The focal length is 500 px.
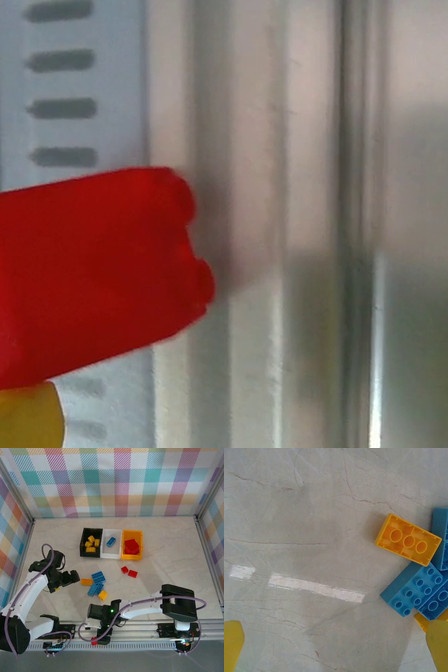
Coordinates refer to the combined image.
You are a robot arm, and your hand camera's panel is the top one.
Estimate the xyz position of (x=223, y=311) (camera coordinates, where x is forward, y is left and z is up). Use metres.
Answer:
(0.107, 0.000, -0.019)

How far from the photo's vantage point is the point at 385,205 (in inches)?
3.68

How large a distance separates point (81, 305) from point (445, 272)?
6.6 cm

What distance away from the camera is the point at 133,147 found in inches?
4.39

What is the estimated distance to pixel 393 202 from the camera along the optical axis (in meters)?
0.093

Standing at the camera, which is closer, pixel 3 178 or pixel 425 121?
pixel 425 121

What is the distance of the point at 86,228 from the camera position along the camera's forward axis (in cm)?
9.0

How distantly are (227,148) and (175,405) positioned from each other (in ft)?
0.192

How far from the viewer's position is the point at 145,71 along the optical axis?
108 mm

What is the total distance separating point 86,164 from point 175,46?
0.034 metres

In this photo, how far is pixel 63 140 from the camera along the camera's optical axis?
11.9cm

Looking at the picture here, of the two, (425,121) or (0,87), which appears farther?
(0,87)

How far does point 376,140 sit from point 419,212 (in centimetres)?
1.6

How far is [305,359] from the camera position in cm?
10.3

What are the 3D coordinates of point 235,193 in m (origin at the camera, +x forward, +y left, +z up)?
(0.103, -0.003, 0.006)

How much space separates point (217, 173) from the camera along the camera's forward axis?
10.4 centimetres
